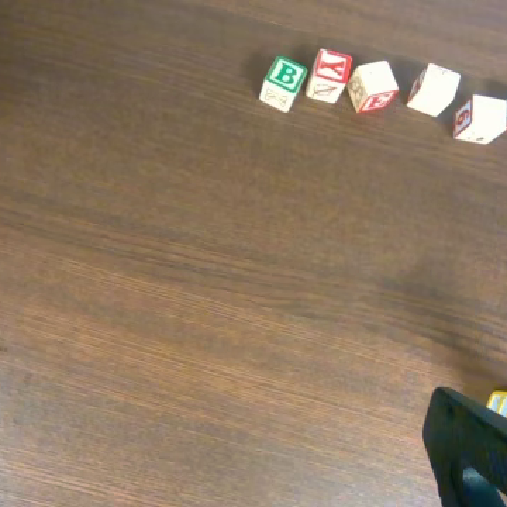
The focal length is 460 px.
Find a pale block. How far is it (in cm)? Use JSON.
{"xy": [480, 117], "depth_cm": 39.9}
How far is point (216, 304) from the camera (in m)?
0.378
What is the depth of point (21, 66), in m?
0.424
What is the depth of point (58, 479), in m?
0.341
